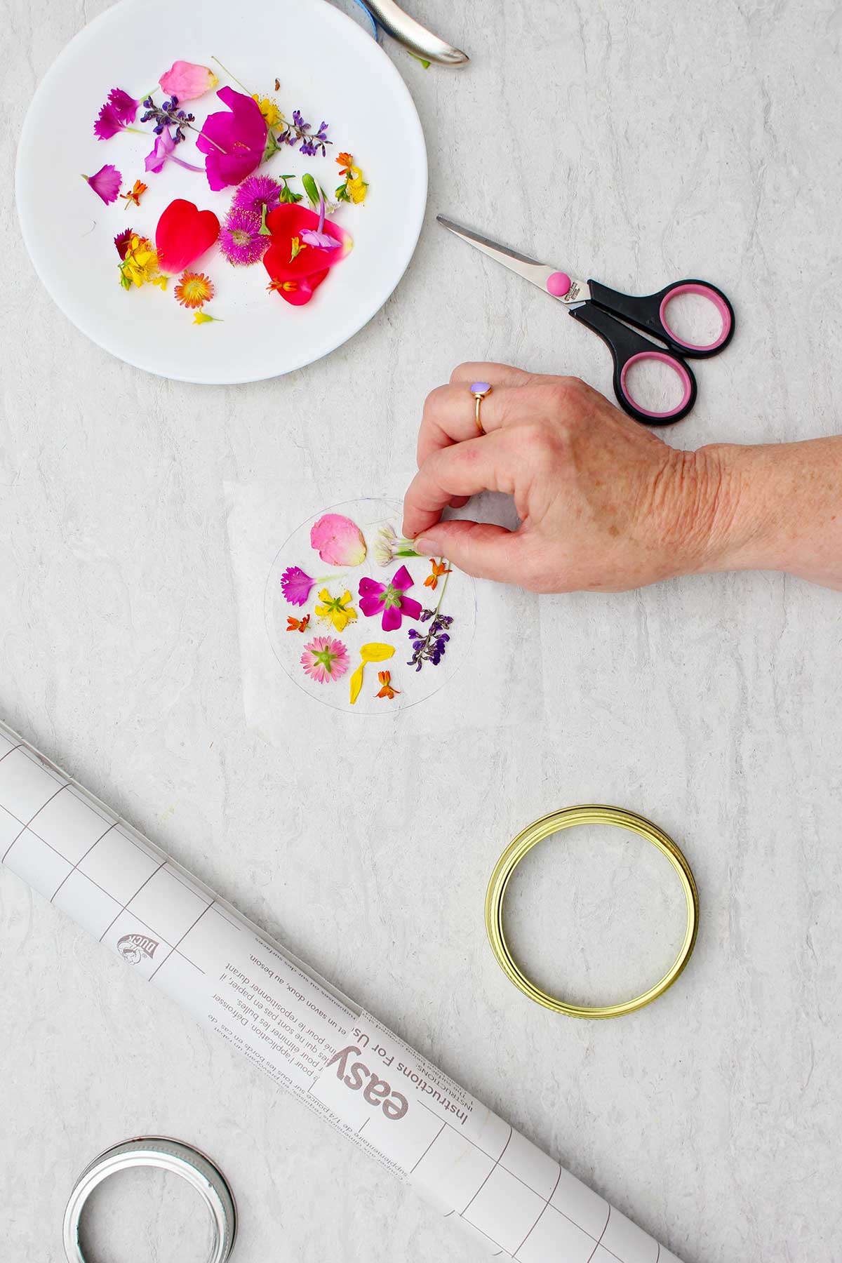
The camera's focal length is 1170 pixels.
viewer distance to the gold mason jar ring at x=538, y=836:
19.4 inches
length (the scissors):
5.2 inches
the black scissor handle at x=657, y=313 physical width:
1.1 inches
object length the black scissor handle at x=657, y=313:
2.5 inches
the scissors width:
2.2 inches
physical length of the scissor blade at x=524, y=265:
2.9 inches
